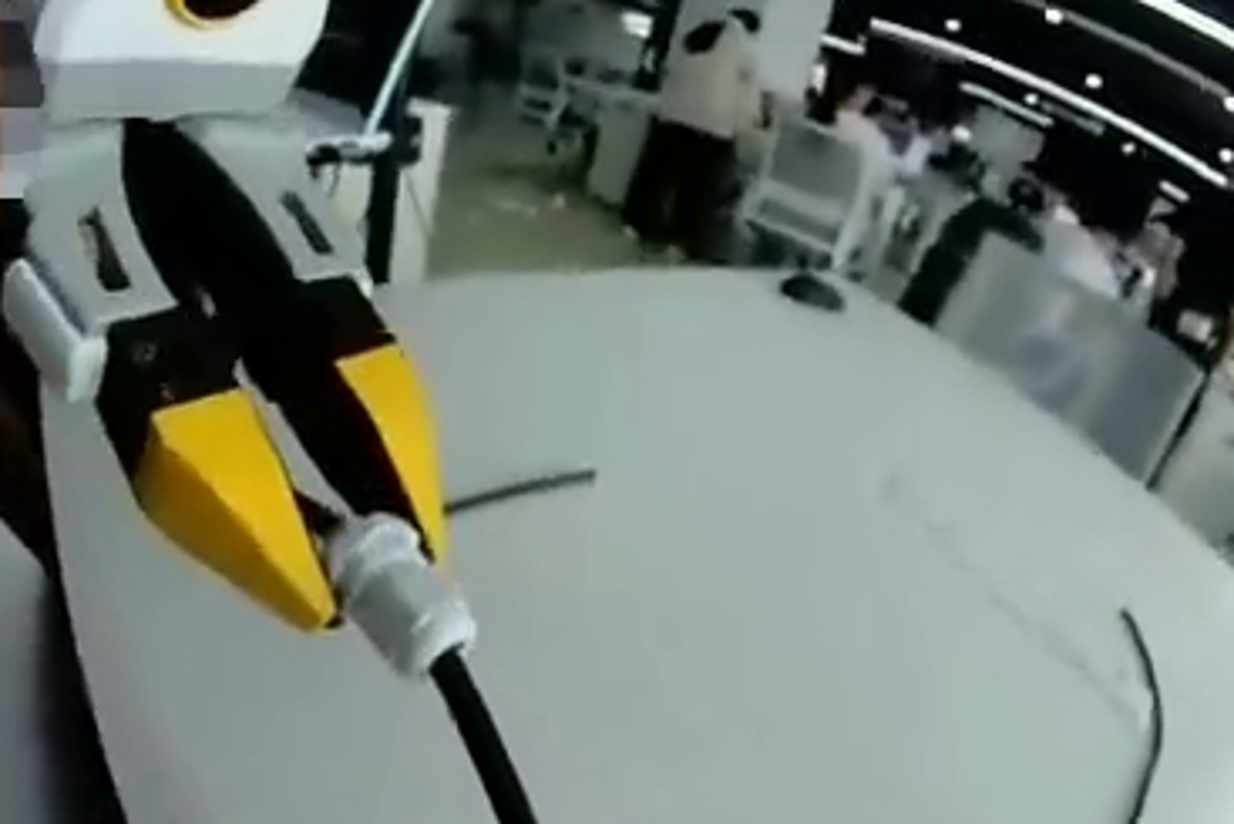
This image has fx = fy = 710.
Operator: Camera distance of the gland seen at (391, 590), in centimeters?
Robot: Depth: 12.5 centimeters.
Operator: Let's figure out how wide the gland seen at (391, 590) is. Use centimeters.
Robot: Around 1.8 centimeters, I'd say.
